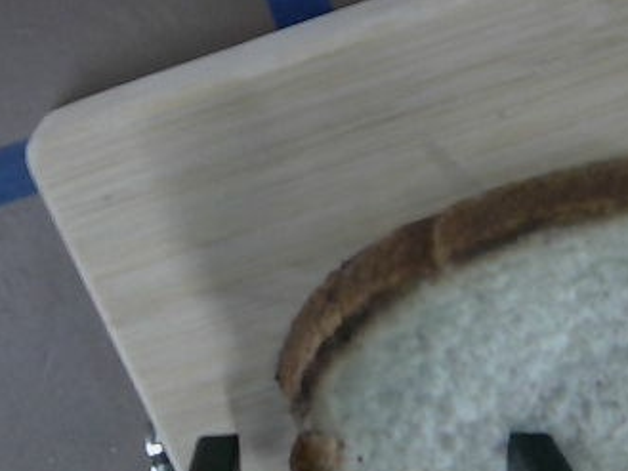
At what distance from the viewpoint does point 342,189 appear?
14.3cm

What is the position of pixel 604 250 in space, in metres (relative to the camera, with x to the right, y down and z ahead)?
(0.044, 0.002, 0.137)

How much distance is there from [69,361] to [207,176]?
5.4 cm

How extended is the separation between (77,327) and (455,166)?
0.252ft

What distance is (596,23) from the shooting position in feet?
0.441

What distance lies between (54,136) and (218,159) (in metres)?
0.026

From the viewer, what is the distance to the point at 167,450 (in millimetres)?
164

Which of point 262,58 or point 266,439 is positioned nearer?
point 262,58

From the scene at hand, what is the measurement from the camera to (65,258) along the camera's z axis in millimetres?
161

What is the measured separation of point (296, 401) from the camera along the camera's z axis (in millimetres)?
148

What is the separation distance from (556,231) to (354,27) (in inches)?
1.72

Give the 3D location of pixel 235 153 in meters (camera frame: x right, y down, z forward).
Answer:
(-0.012, -0.013, 0.140)

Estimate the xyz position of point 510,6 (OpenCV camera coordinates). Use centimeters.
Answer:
(3.0, -3.5, 13.3)

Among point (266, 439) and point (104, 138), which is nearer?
point (104, 138)

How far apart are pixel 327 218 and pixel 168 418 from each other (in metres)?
0.047

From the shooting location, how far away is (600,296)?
140 millimetres

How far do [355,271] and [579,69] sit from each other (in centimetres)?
4.8

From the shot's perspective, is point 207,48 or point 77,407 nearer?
point 207,48

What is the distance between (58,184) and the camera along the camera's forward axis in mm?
140

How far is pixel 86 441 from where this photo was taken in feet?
0.587

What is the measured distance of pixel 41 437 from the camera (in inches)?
7.00
